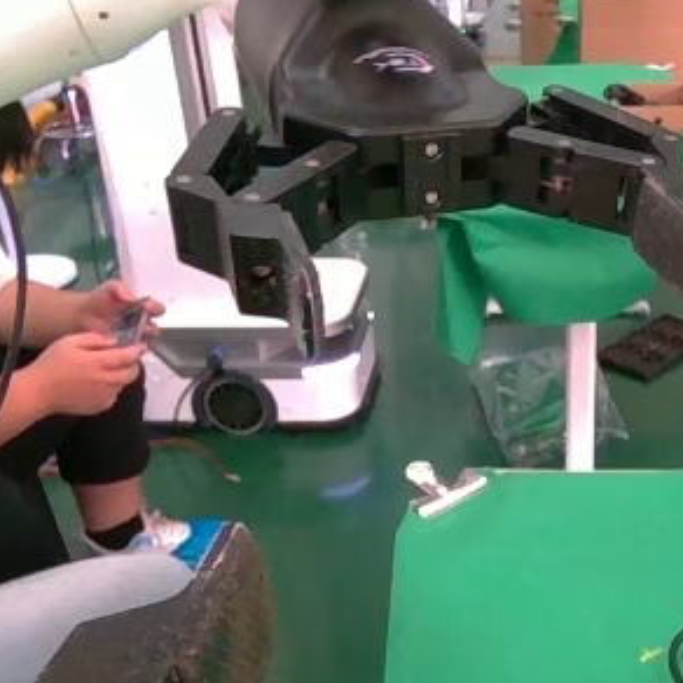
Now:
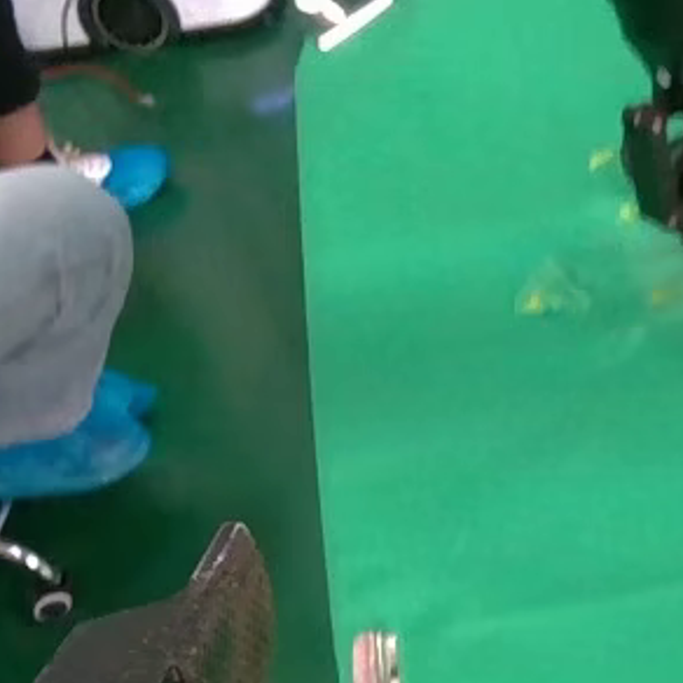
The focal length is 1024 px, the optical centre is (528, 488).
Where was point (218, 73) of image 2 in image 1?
[301, 461]
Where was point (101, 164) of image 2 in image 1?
[181, 531]
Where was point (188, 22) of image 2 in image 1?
[284, 416]
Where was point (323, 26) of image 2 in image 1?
[425, 497]
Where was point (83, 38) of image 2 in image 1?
[190, 417]
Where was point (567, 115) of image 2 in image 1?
[624, 608]
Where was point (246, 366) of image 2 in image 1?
out of view
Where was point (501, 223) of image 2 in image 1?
out of view
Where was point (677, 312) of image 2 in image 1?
out of view
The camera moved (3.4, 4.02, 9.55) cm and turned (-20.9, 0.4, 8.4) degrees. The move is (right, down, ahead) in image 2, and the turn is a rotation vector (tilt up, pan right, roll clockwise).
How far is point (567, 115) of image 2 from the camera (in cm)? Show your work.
Match in image 1: (624, 608)
Lens distortion: small
Without the rotation = (624, 608) rotated by (20.9, -0.4, -8.4) degrees = (608, 214)
Shift in y = 214 - 115 = 99 px
Pixels from centre = 214 - 488 = -274 px
Depth = (focal length * move down - pixels from centre * move ahead) / shift = (1024 * 4.02 - (-274) * 9.55) / 99 = (4116.48 - (-2616.7)) / 99 = 6733.18 / 99 = 68.0 cm
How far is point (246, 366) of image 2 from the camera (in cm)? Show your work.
Match in image 1: out of view, so can't triangulate
Depth by eye ≈ 164.3 cm
